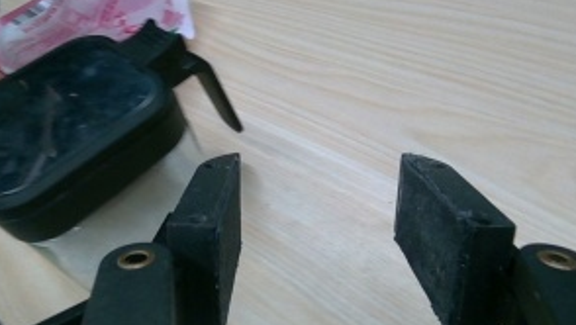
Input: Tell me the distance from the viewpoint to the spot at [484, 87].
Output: 24.6 cm
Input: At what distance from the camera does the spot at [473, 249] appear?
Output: 7.2 cm
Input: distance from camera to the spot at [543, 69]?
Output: 24.8 cm
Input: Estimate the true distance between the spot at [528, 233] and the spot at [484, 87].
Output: 9.7 cm
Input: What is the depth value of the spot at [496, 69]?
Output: 25.5 cm
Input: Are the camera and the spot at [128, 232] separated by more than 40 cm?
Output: Nope
